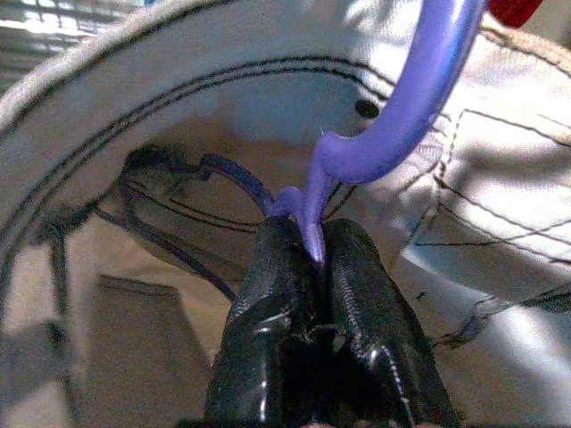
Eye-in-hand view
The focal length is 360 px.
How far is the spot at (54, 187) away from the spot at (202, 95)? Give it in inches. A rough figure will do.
About 2 in

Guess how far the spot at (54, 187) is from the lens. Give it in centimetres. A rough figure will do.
About 10 cm

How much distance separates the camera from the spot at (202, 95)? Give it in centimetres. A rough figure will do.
About 10 cm

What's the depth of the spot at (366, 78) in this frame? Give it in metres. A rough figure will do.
About 0.10 m

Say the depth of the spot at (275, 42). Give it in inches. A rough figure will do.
About 4 in

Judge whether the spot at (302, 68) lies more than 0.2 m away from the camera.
No

